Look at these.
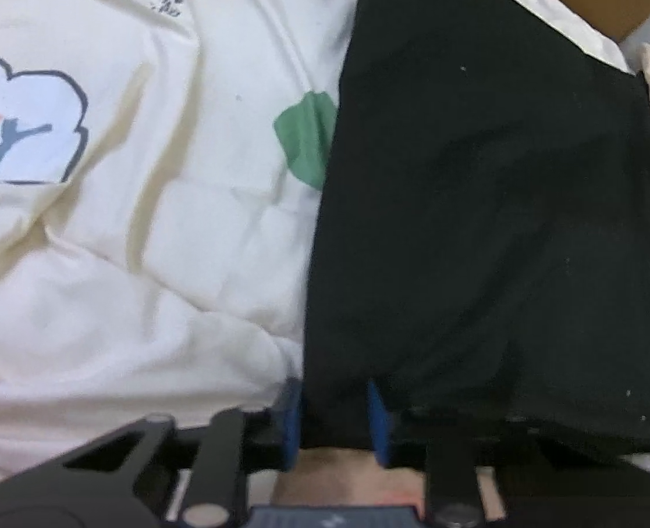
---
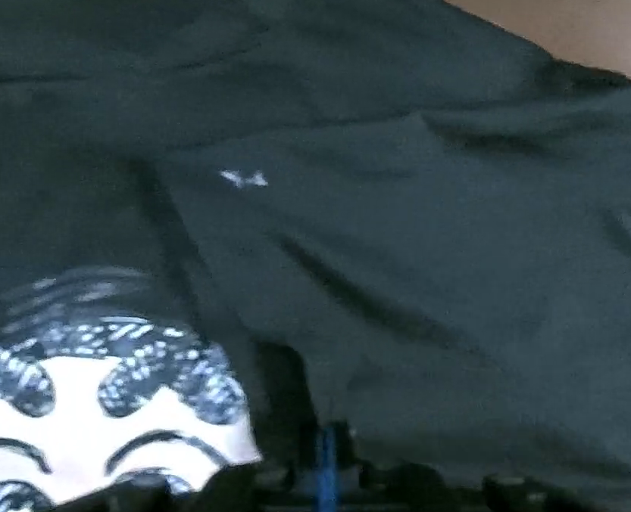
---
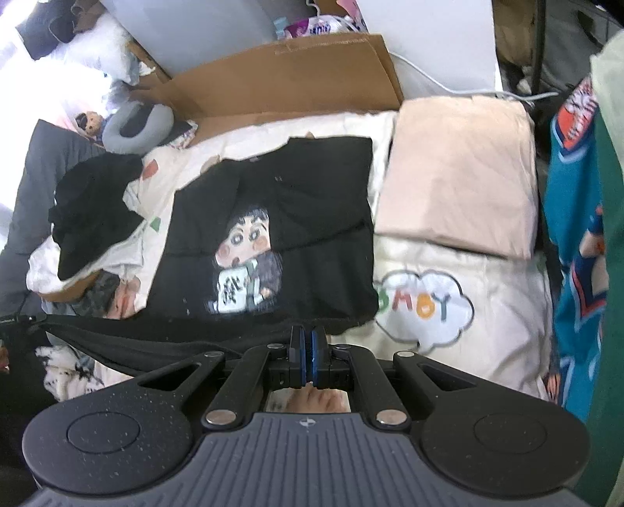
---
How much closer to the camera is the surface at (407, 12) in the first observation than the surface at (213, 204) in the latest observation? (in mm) 440 millimetres.
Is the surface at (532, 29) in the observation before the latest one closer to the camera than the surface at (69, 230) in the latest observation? Yes.
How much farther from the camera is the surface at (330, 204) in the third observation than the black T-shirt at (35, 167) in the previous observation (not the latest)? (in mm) 376 millimetres.
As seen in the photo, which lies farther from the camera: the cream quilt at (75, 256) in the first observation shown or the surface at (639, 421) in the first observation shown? The surface at (639, 421) in the first observation shown.
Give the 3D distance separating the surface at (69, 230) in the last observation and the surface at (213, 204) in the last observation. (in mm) About 474 millimetres.
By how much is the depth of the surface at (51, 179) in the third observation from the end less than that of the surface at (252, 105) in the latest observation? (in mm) 645 millimetres.
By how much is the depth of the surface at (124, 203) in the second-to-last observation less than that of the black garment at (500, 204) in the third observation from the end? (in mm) 36 millimetres.
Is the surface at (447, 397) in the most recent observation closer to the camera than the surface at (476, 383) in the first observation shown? Yes.
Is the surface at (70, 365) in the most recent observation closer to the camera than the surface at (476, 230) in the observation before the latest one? No.
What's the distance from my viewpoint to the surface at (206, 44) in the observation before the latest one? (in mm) About 200 millimetres.
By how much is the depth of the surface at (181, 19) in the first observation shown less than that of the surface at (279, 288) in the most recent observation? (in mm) 304 millimetres.
